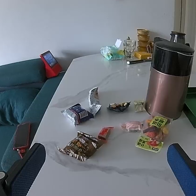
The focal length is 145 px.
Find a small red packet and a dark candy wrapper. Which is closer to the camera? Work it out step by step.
Small red packet: at (105, 133), depth ≈ 40.9 cm
Dark candy wrapper: at (119, 106), depth ≈ 49.0 cm
Compare the depths: 40.9 < 49.0
Answer: small red packet
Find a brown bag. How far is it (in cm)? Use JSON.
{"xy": [79, 146], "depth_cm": 36.1}
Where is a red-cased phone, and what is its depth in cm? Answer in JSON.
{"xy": [22, 135], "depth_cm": 57.1}
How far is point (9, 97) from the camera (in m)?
0.994
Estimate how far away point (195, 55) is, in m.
2.145
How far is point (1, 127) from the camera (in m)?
0.950
